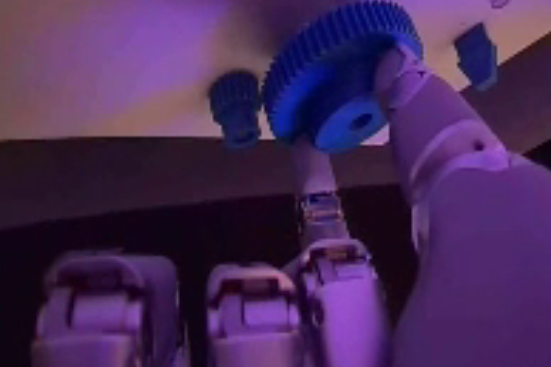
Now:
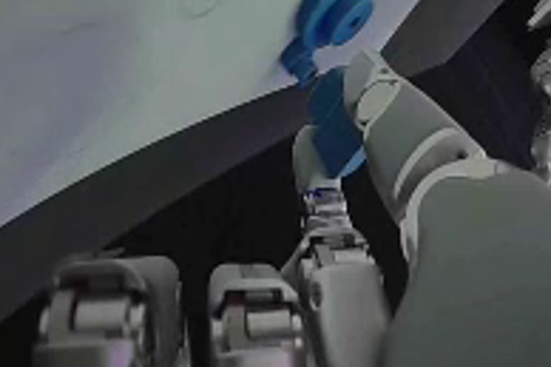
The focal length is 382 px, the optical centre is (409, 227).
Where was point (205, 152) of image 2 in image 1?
[112, 174]
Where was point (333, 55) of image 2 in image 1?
hidden
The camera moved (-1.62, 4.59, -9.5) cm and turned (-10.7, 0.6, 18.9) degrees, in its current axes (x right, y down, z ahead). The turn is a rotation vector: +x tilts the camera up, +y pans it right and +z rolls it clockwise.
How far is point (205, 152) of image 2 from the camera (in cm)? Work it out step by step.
In image 1: (112, 174)
Lens distortion: too large to triangulate
Estimated depth ≈ 26.5 cm
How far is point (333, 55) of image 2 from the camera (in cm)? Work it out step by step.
In image 1: hidden, so can't triangulate
Estimated depth ≈ 29.6 cm
